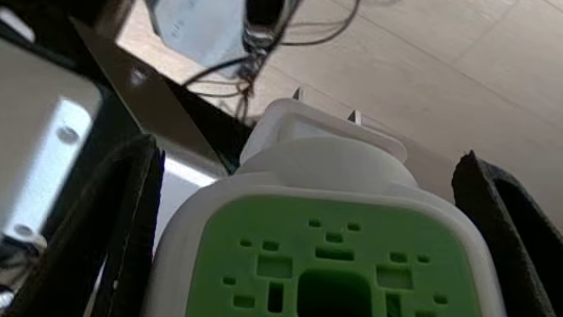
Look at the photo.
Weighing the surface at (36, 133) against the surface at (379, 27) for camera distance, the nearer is the surface at (36, 133).
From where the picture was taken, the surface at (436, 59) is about 47.4 inches away.
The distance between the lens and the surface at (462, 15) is 44.2 inches.
